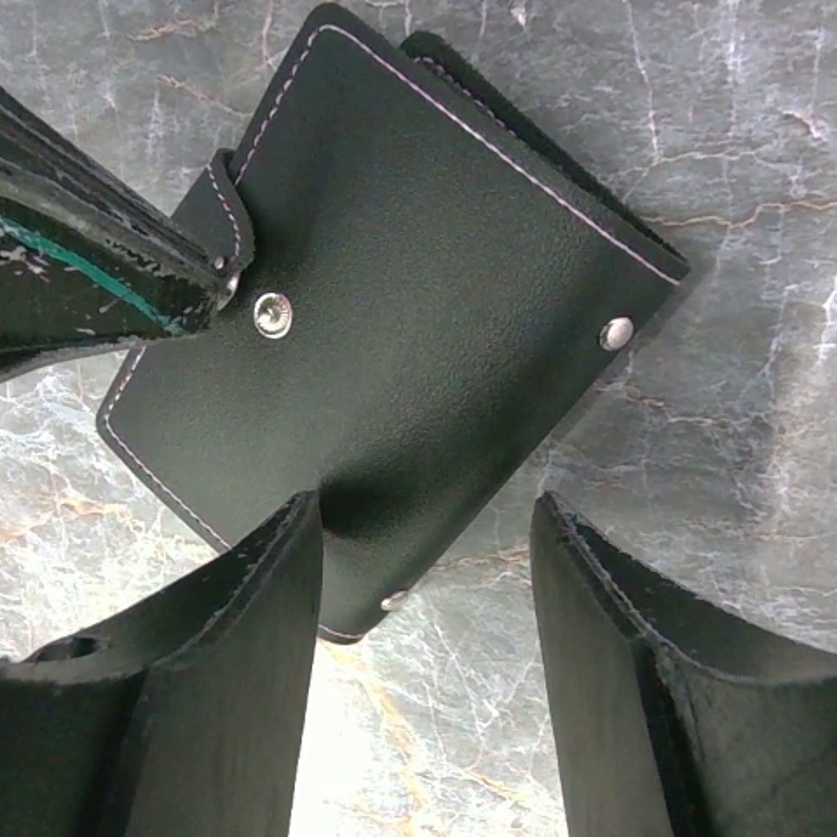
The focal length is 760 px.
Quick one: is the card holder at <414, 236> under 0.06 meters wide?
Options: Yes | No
No
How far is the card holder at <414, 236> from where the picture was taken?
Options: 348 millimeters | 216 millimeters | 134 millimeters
134 millimeters
